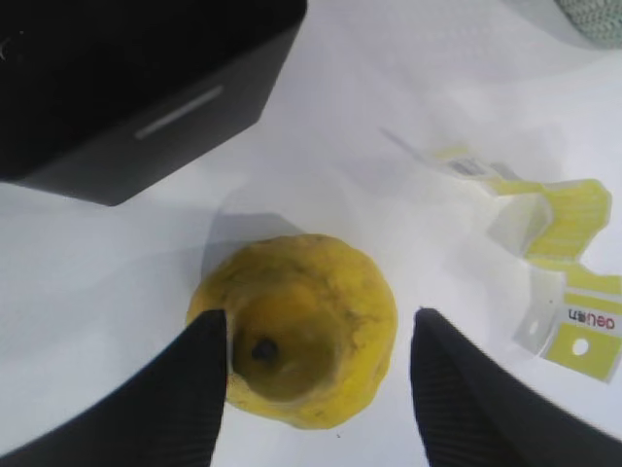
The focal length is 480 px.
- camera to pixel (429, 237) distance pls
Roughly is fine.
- Pixel (429, 237) sits 0.22 metres from the camera.
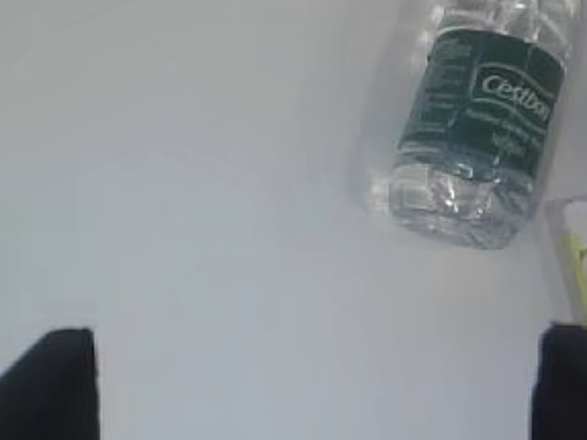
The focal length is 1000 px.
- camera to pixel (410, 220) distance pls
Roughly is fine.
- Pixel (410, 220) sits 0.46 metres from the camera.
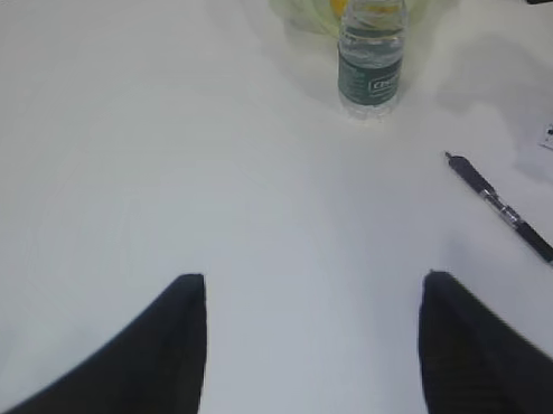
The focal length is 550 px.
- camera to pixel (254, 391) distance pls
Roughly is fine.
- Pixel (254, 391) sits 0.44 metres from the camera.
